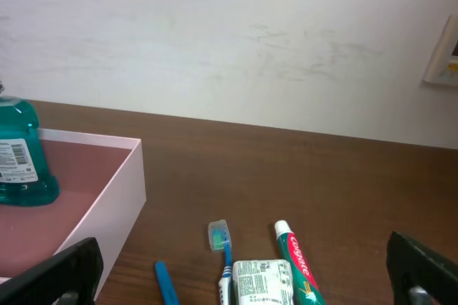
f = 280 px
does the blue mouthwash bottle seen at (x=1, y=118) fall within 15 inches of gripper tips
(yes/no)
Yes
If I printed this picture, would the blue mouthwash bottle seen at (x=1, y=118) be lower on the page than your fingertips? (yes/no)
No.
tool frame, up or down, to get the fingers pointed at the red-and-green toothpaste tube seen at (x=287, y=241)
Shift down.
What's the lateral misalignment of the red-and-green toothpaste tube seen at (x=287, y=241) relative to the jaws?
Maybe 6 centimeters to the right.
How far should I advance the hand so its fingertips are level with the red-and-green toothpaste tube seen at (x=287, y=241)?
16 centimeters in the pointing direction.
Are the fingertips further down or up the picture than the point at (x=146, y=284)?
In the picture, the fingertips appear further up.
